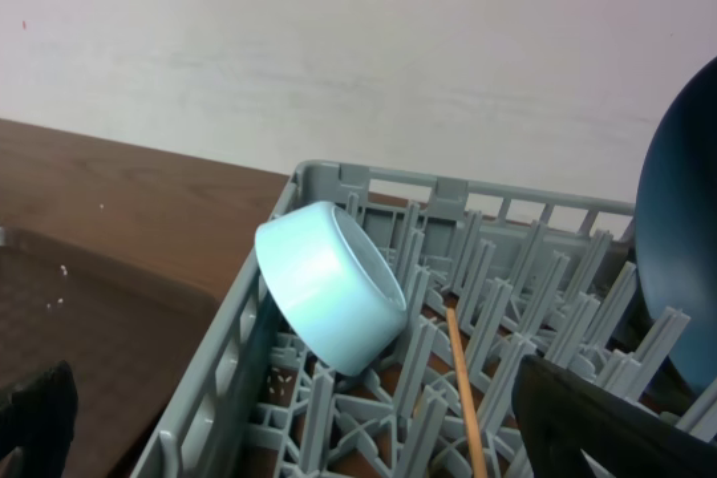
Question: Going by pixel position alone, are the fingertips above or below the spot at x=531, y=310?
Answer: Below.

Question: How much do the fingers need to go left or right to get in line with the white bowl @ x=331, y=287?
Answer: Right: 1.9 centimetres.

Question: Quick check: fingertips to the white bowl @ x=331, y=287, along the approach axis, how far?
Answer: 13.4 centimetres.

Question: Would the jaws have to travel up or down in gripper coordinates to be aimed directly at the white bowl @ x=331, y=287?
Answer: Down.

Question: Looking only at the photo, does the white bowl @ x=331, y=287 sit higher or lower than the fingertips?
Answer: Higher.

